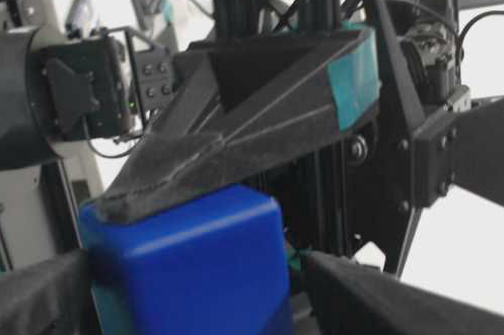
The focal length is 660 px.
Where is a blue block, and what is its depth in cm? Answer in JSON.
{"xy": [194, 284], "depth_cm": 14.5}
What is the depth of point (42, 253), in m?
0.701
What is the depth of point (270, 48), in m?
0.208
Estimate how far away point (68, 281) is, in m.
0.134
